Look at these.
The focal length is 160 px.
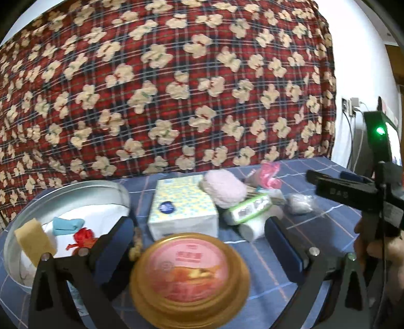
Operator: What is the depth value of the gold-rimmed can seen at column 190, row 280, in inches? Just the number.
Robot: 4.1
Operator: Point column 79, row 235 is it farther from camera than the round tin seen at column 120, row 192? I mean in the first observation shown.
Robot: no
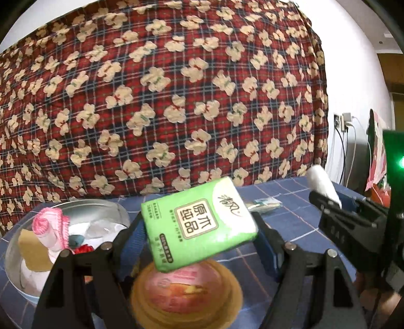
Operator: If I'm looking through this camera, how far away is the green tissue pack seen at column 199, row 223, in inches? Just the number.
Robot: 3.5
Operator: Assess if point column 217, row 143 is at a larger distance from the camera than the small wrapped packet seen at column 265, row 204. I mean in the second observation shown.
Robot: yes
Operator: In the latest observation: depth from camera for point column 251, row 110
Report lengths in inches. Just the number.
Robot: 18.7
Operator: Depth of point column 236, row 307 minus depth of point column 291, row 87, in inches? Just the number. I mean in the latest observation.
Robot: -14.8
